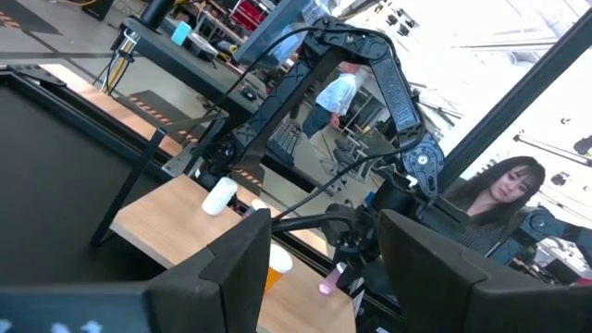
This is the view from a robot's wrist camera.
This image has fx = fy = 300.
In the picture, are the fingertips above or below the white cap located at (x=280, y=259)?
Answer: In the picture, the fingertips are above the white cap located at (x=280, y=259).
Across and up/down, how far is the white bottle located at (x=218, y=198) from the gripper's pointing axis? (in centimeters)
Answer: Go 14.3 centimeters to the left and 15.7 centimeters down.
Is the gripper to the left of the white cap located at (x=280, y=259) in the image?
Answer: No.
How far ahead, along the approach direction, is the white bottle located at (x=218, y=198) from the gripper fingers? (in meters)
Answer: Approx. 0.349 meters.
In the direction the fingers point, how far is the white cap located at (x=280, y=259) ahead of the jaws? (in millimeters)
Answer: Estimated 241 millimeters.
